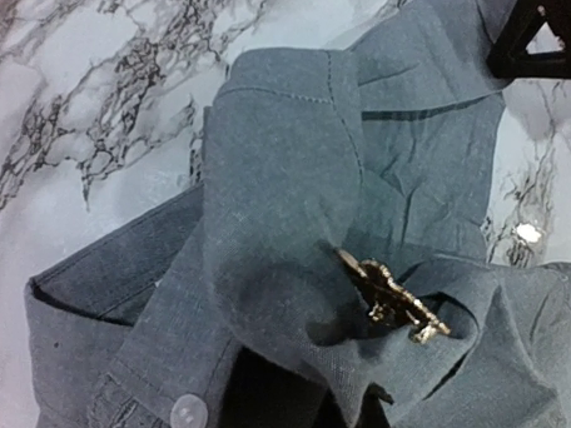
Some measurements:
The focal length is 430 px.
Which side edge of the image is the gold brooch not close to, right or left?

Left.

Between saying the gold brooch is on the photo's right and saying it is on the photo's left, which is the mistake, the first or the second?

The second.

